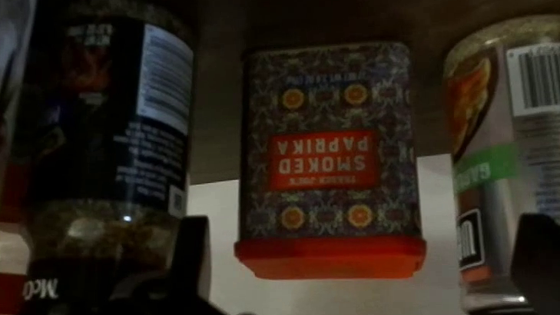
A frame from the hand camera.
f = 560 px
Straight-line distance, the black-labelled bottle located at (116, 131) to the spot at (240, 233) (cm)?
5.6 cm.
Range to the green-banded bottle located at (541, 163) (cm)?
18.0 cm.
Okay, the black-labelled bottle located at (116, 131) versus the small red-lidded tin located at (331, 154): which one's closer to the camera?
The black-labelled bottle.
Quick one: depth of the spot at (488, 294) (cm)?
17.7 cm.
Check if the spot at (276, 236) is closer to camera than the spot at (419, 109). Write 1 for yes and 0 for no.
1
Find the depth of the spot at (336, 177). Give it in cm.
19.3 cm.
Depth of the spot at (549, 117) from the viewer (cm)?
18.3 cm.
